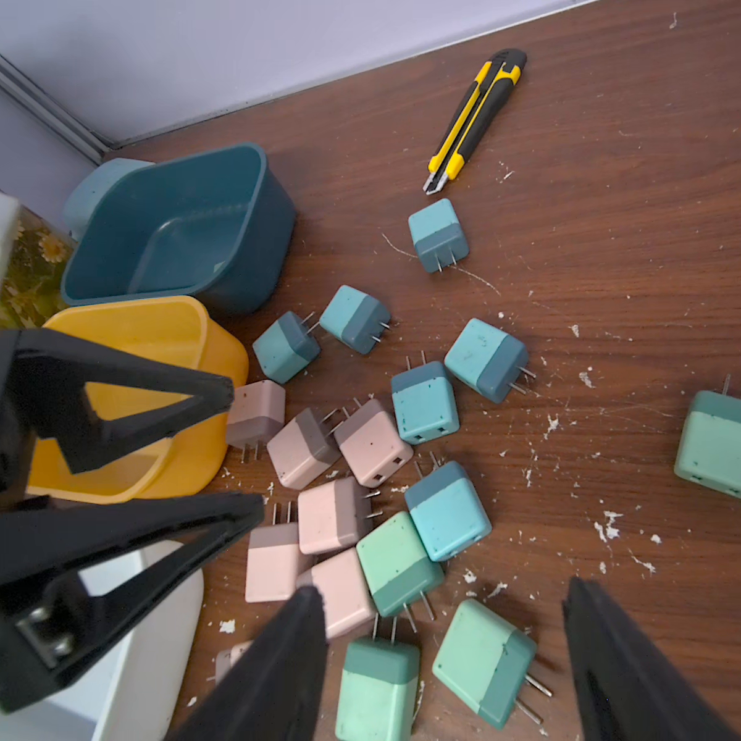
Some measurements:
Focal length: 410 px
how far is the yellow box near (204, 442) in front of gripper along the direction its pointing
Approximately 220 millimetres
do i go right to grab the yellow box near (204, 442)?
No
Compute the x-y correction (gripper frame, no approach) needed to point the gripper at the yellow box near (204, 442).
191 millimetres left; 114 millimetres down
